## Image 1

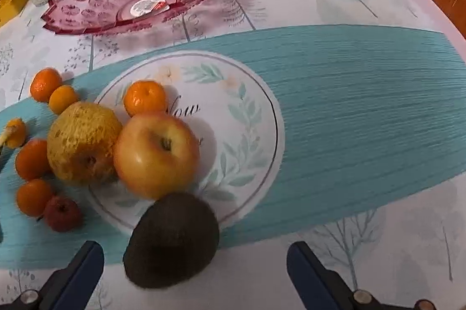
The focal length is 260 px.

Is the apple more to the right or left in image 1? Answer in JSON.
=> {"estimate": "left"}
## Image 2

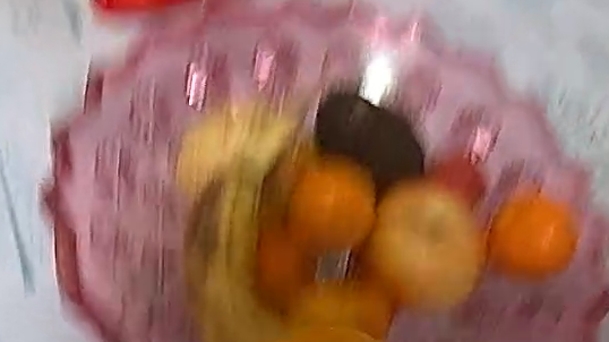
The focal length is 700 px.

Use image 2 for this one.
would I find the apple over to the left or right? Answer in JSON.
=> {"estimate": "right"}
